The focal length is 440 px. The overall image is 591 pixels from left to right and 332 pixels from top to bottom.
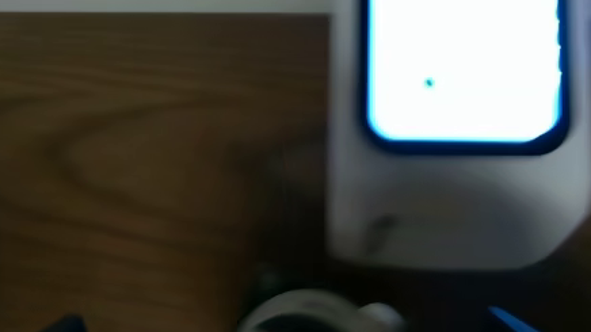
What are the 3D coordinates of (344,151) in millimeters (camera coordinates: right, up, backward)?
(17, 5, -155)

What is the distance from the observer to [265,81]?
255 millimetres

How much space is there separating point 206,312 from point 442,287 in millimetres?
106

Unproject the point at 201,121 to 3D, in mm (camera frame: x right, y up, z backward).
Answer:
(-53, 25, -245)

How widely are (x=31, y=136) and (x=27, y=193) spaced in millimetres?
37

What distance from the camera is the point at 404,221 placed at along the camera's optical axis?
0.546 ft

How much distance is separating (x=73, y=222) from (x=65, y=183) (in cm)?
2.5

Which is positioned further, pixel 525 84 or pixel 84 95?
pixel 84 95

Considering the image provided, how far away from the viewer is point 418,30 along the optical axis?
0.163 metres

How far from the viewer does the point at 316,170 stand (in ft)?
0.741

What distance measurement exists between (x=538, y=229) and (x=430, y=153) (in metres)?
0.056

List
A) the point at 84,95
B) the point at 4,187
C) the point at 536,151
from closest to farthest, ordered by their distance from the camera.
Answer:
the point at 536,151 → the point at 4,187 → the point at 84,95

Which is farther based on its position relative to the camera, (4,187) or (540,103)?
(4,187)

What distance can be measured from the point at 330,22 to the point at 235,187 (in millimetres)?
121

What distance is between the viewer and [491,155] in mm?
151

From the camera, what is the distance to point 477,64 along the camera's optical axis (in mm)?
159

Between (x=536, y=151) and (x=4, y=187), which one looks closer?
(x=536, y=151)

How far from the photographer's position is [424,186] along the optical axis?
15.4 cm

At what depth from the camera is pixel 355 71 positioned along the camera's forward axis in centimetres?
16.2

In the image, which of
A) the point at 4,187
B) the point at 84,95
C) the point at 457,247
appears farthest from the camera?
the point at 84,95

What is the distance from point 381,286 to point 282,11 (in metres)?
0.173

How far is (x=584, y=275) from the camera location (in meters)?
0.193

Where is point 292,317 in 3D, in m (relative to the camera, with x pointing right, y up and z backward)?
(-0.001, -0.059, -0.167)
